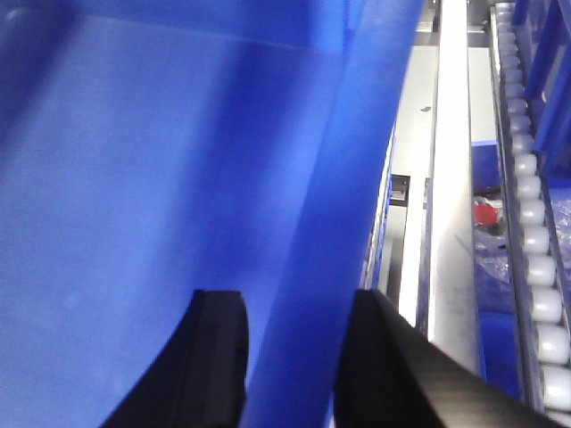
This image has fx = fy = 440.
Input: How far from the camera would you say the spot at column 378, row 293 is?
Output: 0.109 m
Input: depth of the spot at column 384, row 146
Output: 0.136 m
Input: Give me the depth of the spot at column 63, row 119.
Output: 0.305 m
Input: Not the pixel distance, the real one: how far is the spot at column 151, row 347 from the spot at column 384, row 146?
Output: 0.181 m
